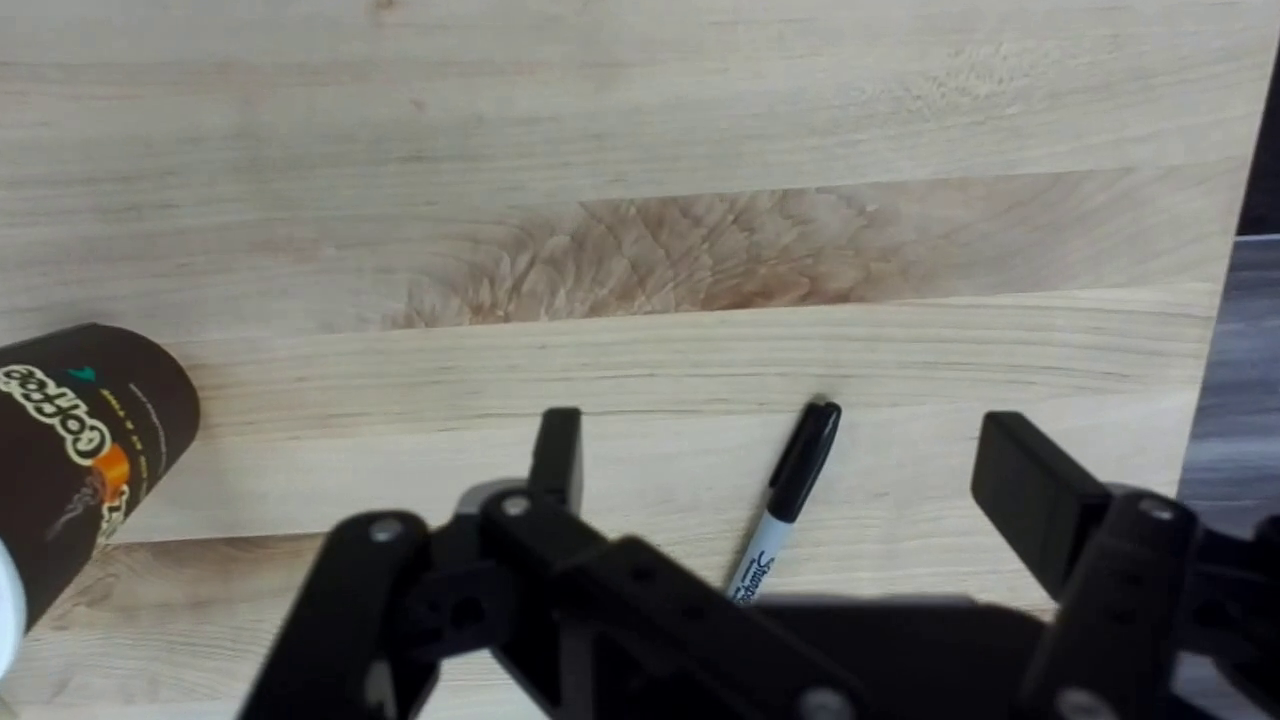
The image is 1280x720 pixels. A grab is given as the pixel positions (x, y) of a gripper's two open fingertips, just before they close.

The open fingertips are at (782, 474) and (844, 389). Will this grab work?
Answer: No

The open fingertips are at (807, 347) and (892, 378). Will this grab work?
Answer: No

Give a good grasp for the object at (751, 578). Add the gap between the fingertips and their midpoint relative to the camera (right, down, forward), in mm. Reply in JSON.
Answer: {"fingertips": [[741, 479], [822, 506]], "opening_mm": 35, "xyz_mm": [55, 53, 294]}

